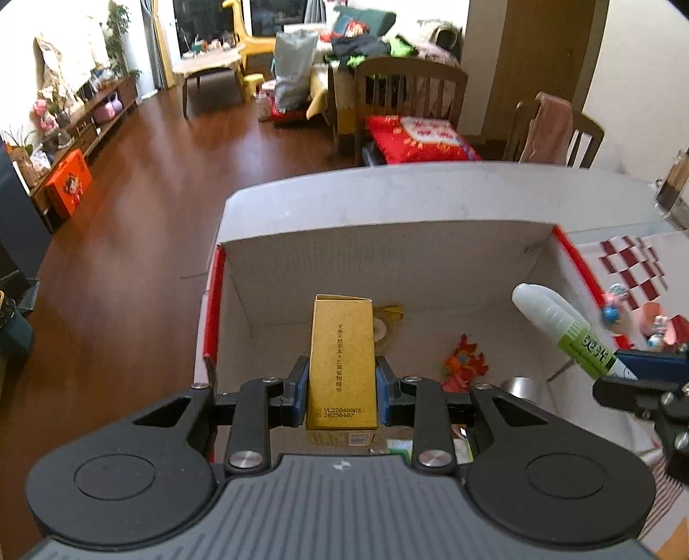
point x=504, y=377 compared to point x=321, y=168, nearer: Point x=504, y=377
more distant of point x=131, y=203 / point x=300, y=256: Point x=131, y=203
point x=367, y=266 or point x=70, y=200 in front: Point x=367, y=266
depth of point x=256, y=257: 22.3 cm
point x=504, y=377–point x=70, y=200 distance: 244.9 cm
